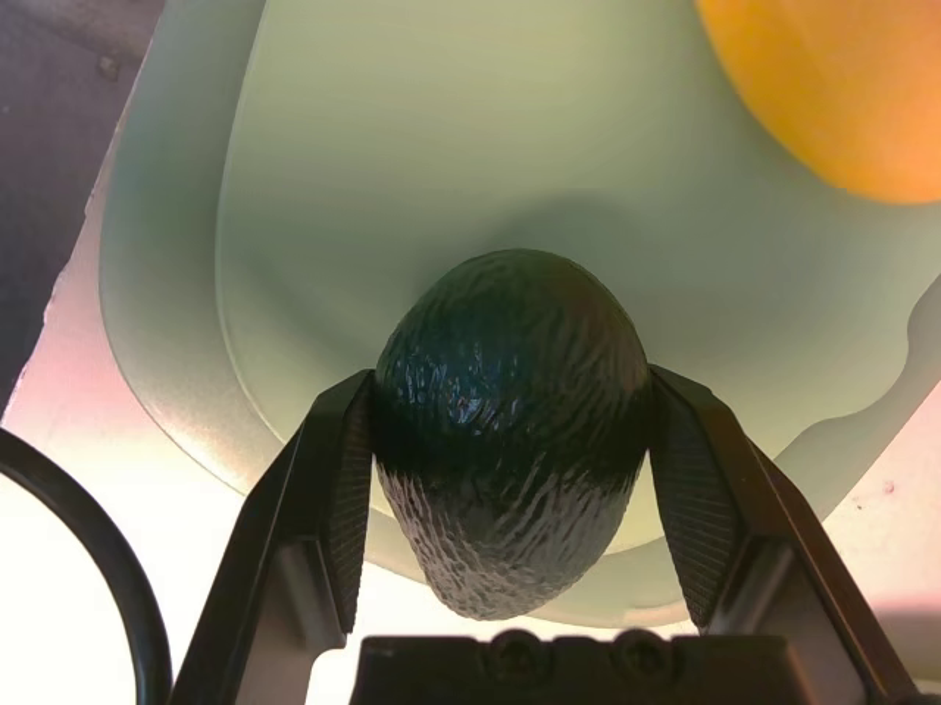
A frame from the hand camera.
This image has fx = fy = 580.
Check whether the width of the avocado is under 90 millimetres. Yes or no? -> Yes
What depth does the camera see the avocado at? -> Around 98 millimetres
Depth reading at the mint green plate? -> Around 141 millimetres
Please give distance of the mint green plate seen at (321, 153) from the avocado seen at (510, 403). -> Around 84 millimetres
